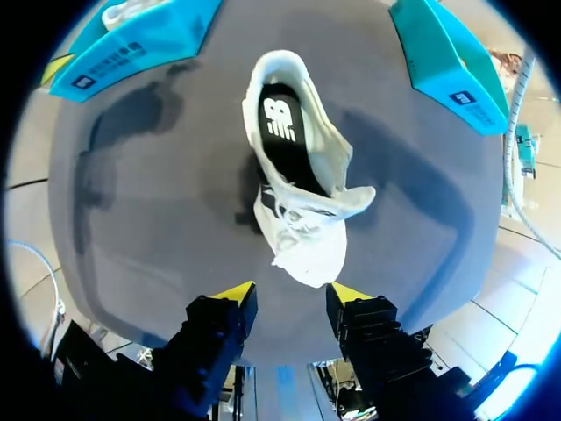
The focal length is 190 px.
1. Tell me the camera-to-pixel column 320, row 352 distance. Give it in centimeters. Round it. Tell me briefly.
Looks like 34 cm.
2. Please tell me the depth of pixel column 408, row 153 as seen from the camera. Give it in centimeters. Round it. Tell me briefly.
Close to 27 cm.
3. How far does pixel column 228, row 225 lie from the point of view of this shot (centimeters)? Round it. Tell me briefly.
Around 26 cm.
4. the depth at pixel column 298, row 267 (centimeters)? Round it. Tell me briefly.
I'd estimate 21 cm.
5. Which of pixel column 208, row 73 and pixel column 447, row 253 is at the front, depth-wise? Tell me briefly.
Pixel column 208, row 73 is closest.
